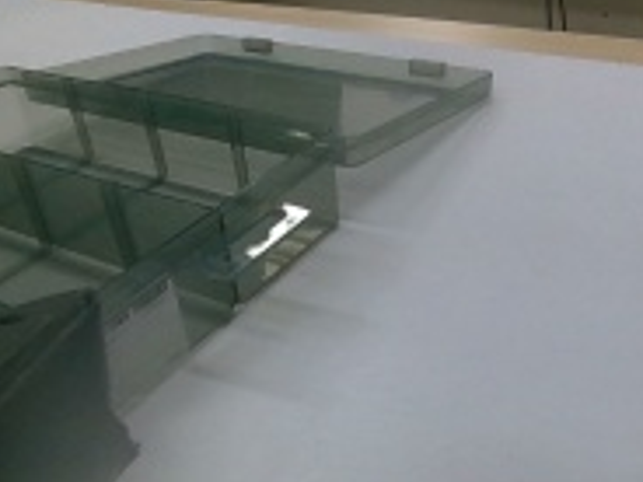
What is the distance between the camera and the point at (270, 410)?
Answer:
22 cm
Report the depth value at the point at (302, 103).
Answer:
41 cm
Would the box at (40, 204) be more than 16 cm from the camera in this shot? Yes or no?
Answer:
yes
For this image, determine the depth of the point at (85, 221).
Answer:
29 cm
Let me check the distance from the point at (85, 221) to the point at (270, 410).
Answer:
11 cm
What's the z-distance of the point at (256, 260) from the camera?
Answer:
25 cm
